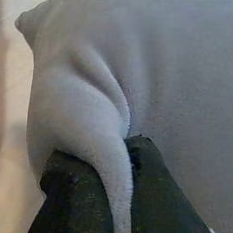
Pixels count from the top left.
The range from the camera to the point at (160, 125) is 0.106m.
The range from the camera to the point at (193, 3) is 0.128m.
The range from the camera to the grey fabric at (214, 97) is 0.108m.
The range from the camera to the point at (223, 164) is 0.100m.
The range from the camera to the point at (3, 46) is 0.586m.
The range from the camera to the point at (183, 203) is 0.068m.
